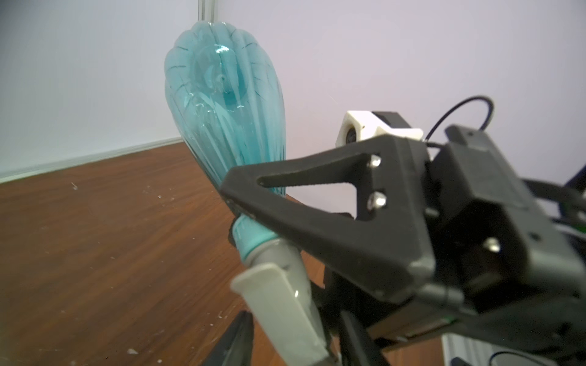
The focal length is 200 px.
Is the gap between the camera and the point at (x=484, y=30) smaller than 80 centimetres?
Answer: yes
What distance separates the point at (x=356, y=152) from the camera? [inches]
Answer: 3.6 inches
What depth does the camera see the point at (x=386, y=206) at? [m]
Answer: 0.068 metres
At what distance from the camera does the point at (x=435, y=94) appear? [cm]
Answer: 36.9 centimetres
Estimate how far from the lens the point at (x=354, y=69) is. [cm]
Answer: 41.3 centimetres
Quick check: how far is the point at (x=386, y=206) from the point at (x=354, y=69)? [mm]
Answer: 432 millimetres
